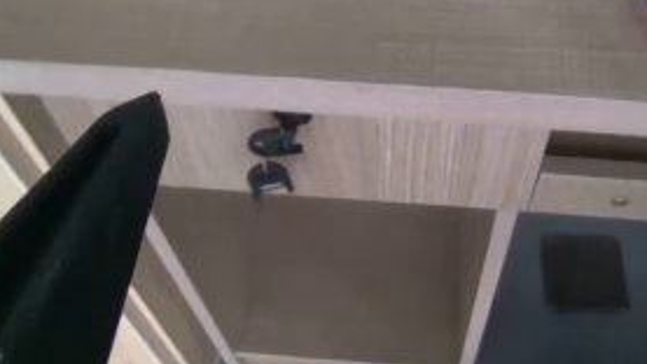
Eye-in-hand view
1. Out of the spot at 281,311 and the keyed drawer at 274,157, which is closer in?
the keyed drawer at 274,157
2. Could you check if the spot at 426,344 is closer to the camera than 0.61m?
nope
3. By how much does the camera's distance to the spot at 297,278 exceed its distance to the spot at 15,103 in meters?
0.474m
4. Is the spot at 344,124 nearer the camera than the spot at 283,248, or is it the reverse?
the spot at 344,124
